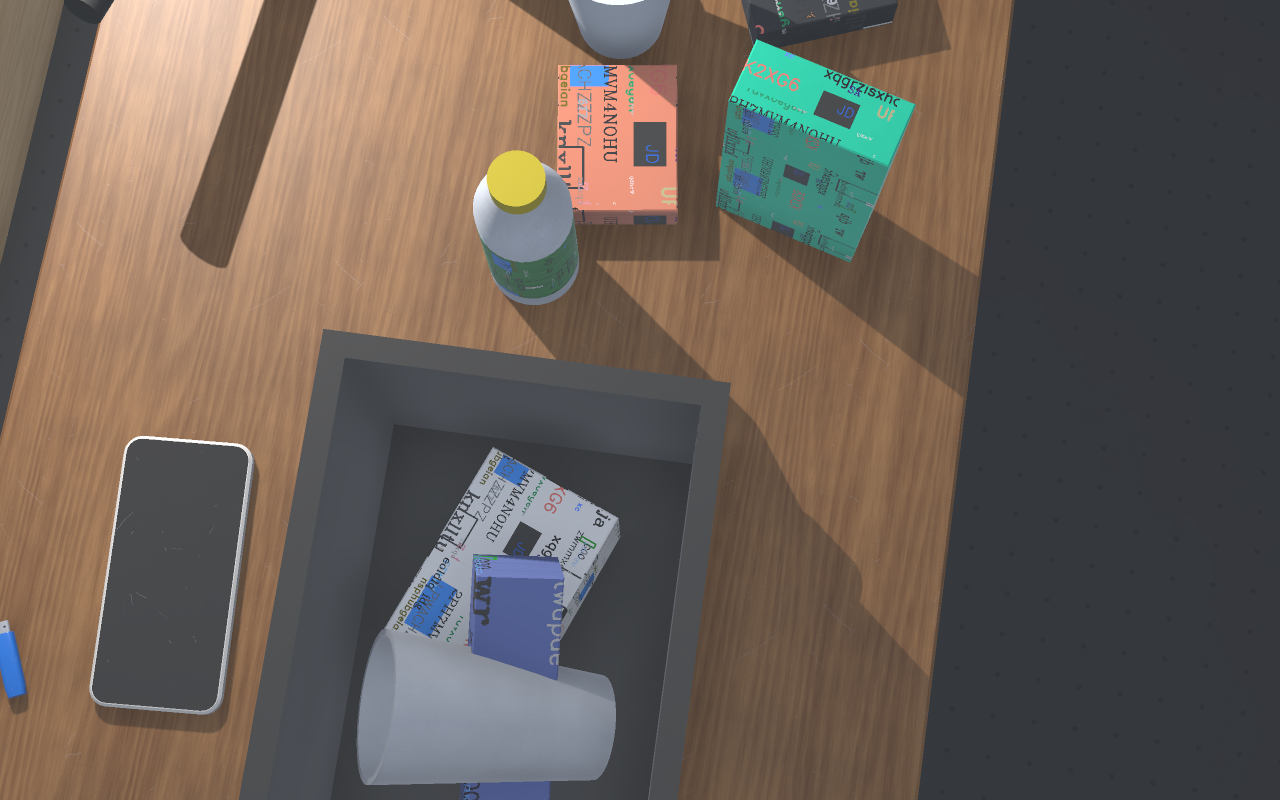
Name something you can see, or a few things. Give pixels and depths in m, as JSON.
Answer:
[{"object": "box", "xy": [807, 149], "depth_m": 0.887}]

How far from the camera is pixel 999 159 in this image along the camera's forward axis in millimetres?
1747

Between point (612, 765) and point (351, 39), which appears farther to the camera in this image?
point (351, 39)

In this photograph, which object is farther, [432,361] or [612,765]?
[612,765]

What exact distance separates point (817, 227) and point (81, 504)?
17.80 inches

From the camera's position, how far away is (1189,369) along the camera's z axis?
170.1cm

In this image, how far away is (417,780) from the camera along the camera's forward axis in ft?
2.725

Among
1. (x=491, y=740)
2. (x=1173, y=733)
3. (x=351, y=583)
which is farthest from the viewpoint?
(x=1173, y=733)

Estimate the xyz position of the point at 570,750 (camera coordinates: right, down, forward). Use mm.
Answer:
(-34, 171, 847)

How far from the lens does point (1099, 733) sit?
1.629 m

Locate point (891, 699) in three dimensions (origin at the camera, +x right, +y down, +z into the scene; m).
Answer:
(0.141, 0.168, 0.974)

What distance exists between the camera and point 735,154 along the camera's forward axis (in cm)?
93.8

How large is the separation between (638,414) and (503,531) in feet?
0.330

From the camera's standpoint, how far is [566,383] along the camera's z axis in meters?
0.838

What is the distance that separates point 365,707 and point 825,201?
363 mm

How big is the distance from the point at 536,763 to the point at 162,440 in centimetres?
31.3

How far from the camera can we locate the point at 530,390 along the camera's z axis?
0.857m

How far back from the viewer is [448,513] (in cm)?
99.4
